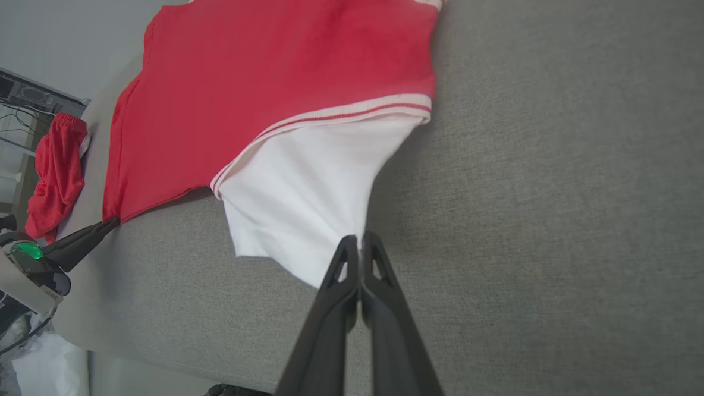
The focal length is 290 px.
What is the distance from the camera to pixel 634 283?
0.121 meters

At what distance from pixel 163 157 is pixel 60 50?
88.4cm

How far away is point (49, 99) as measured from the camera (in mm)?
1306

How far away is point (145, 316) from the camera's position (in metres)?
0.305

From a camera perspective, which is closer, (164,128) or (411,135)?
(411,135)

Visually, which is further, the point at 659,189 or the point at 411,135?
the point at 411,135

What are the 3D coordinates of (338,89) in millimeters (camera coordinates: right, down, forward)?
(-9, -71, 199)

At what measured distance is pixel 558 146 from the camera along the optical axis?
0.143m

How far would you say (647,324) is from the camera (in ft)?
0.380

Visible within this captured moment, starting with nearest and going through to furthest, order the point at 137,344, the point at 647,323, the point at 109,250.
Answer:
1. the point at 647,323
2. the point at 137,344
3. the point at 109,250

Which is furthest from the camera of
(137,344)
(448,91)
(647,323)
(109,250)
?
(109,250)

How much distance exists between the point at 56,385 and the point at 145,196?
1.524m

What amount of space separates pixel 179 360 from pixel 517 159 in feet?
1.065

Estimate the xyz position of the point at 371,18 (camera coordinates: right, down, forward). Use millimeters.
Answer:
(13, -120, 202)

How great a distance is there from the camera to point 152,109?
35.7cm

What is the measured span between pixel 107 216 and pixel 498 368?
0.448m

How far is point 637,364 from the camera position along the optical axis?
0.378 feet

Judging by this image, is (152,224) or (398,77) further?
(152,224)

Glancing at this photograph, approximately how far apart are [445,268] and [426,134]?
8.0cm

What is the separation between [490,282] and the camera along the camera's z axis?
150mm

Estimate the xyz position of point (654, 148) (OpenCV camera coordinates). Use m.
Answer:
(0.134, -0.022, 0.124)

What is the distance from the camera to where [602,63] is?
0.140 m

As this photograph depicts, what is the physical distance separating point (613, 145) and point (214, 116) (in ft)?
0.966
